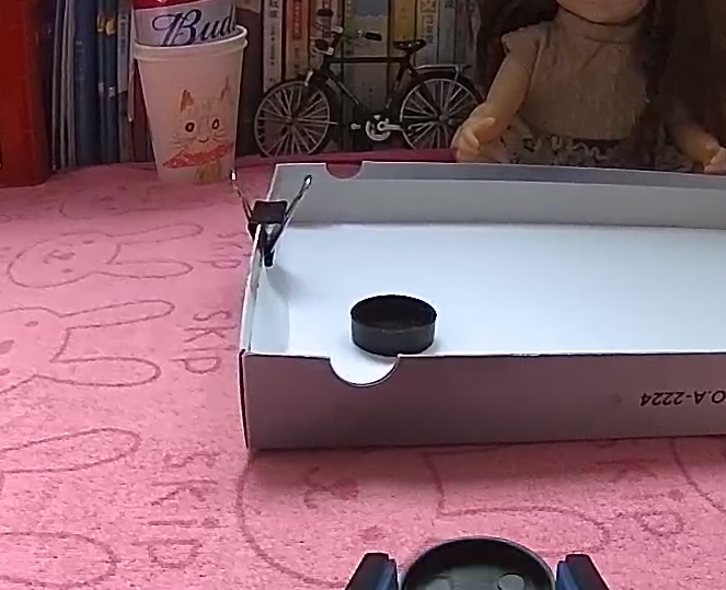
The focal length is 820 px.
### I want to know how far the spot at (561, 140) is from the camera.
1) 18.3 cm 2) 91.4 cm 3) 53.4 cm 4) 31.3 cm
3)

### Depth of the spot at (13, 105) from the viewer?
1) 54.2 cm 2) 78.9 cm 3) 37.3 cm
1)

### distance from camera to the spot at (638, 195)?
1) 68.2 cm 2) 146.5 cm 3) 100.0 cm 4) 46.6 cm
4)

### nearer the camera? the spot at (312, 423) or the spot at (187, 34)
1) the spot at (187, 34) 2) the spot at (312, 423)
2)

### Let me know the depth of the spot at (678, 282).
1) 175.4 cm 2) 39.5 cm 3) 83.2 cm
2)

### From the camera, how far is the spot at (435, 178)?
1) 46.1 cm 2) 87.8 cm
1)

